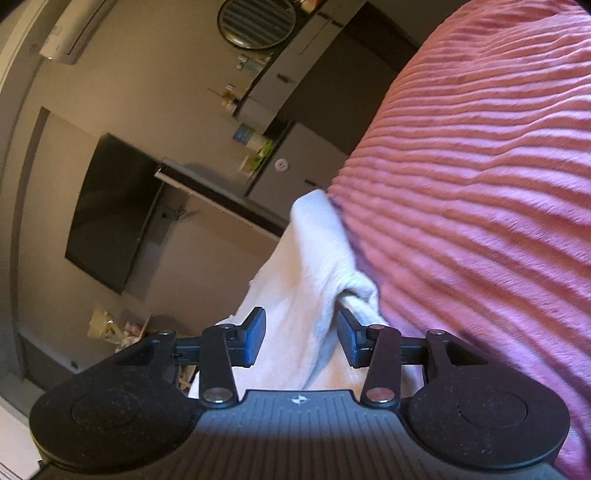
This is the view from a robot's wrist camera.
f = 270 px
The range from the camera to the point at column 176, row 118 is 1.33 m.
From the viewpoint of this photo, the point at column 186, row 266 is 1.77 m away.
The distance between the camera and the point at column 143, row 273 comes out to 1.74 m.
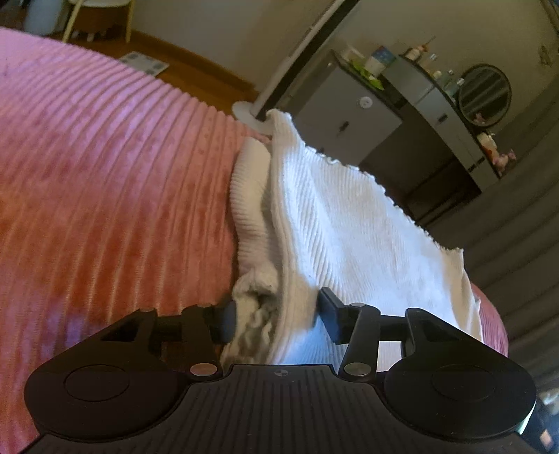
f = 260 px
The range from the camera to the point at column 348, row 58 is 1.08 m.
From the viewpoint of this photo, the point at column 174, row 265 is 0.14 m away.
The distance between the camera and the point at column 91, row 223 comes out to 0.12 m.
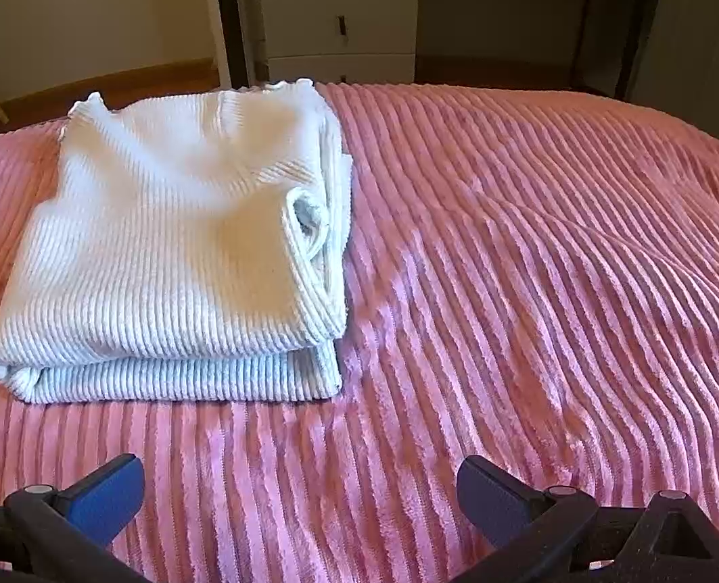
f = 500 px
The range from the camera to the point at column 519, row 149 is 0.40 m.
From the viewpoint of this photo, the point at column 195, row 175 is 0.29 m away.
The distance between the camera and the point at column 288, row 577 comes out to 0.17 m.
